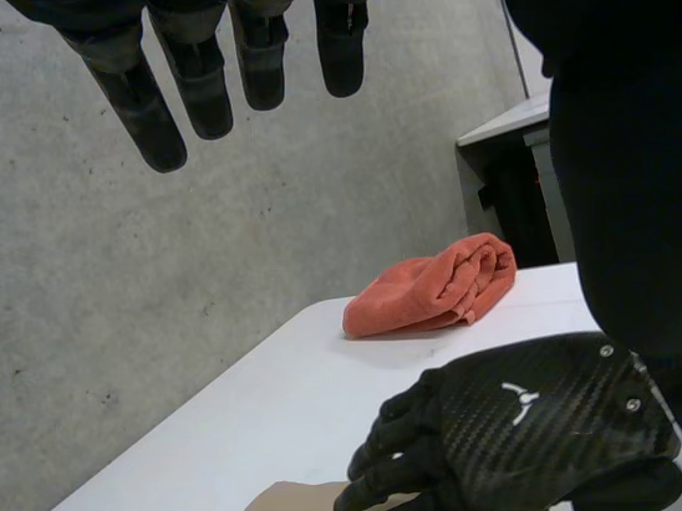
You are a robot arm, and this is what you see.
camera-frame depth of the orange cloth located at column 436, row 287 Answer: Estimated at 61.0 centimeters.
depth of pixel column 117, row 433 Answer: Estimated at 67.2 centimeters.
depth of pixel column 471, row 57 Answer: Estimated at 201.1 centimeters.
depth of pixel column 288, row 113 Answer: Estimated at 106.0 centimeters.
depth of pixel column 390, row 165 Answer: Estimated at 136.0 centimeters.
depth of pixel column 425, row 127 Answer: Estimated at 157.3 centimeters.
